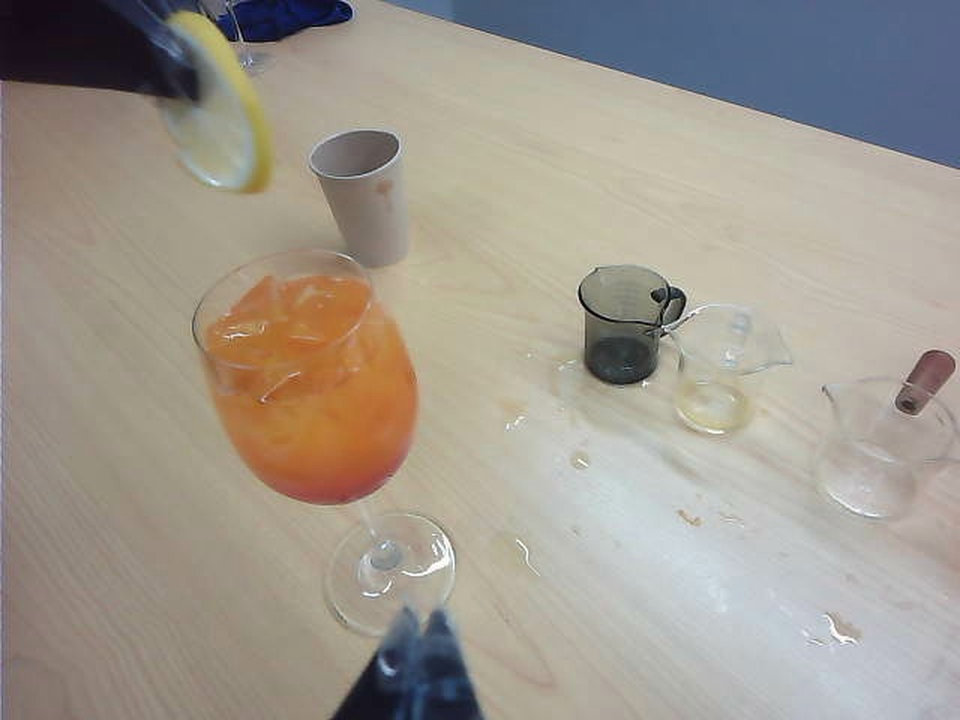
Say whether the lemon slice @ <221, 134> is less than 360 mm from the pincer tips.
Yes

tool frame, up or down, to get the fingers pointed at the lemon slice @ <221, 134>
Up

